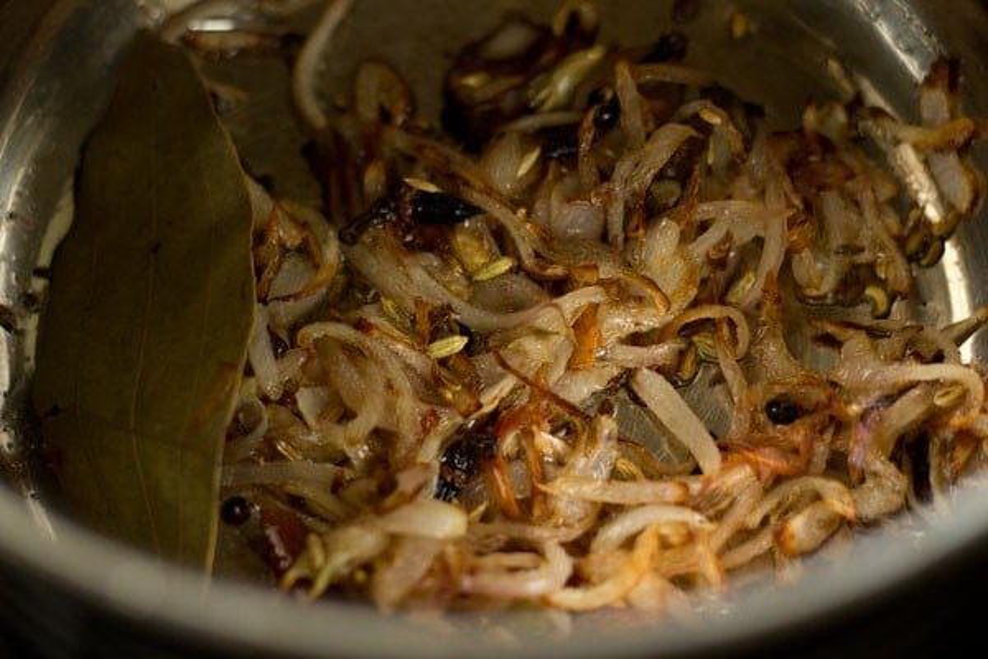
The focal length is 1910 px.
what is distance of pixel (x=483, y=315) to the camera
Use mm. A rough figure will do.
351
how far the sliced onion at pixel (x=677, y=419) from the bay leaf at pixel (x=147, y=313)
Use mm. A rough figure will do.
97
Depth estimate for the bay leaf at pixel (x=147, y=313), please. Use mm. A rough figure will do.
345
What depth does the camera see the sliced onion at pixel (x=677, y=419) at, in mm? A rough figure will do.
344
